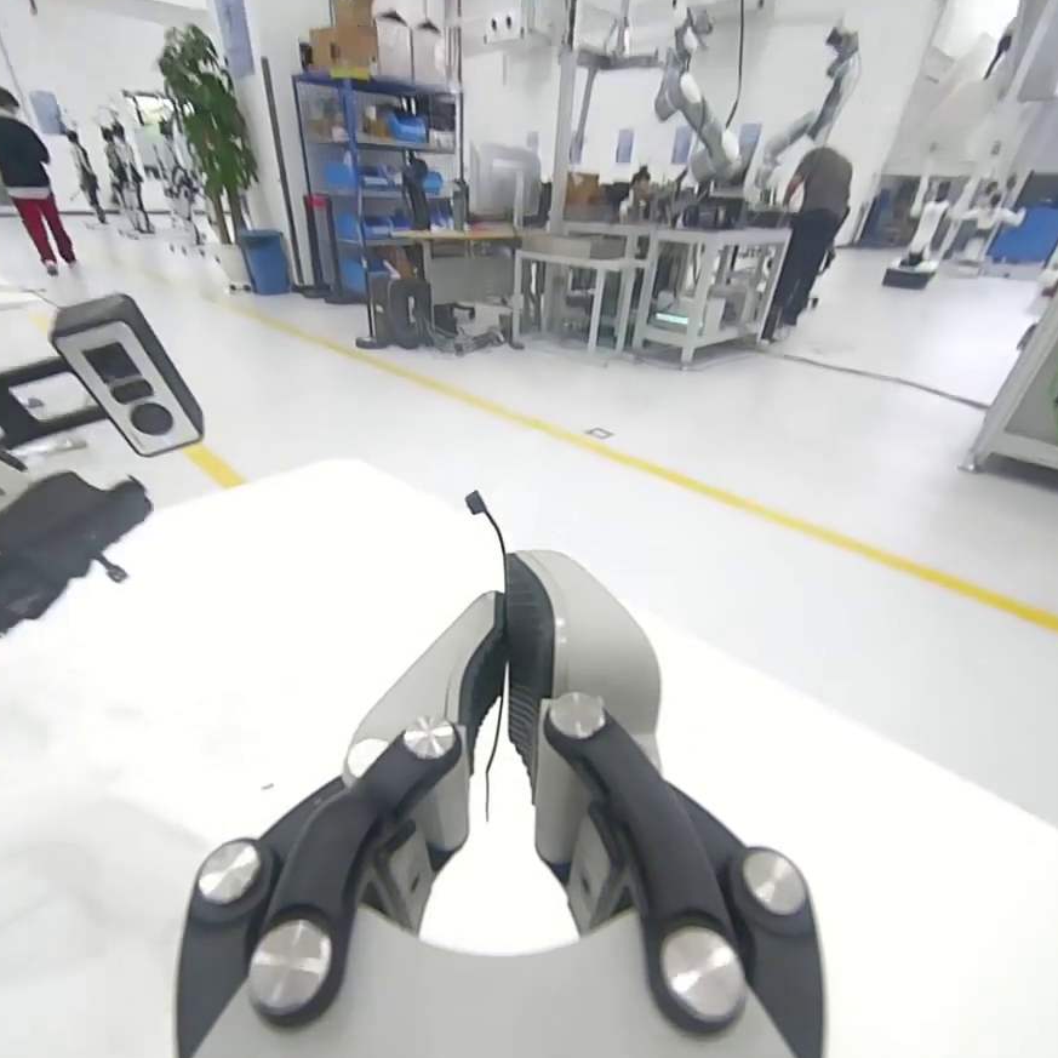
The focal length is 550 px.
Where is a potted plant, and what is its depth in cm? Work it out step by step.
Position in the image: (198, 83)
Edge pixels: (192, 160), (249, 142)
Size in pixels = √((249 − 192)² + (160 − 142)²) = 60 px
Real size ≈ 46.4 cm
Depth = focal length × real size / size in pixels = 550 × 46.4 / 60 = 425.3 cm
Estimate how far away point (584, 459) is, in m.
2.522
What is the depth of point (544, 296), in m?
4.098
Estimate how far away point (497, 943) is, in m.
0.318
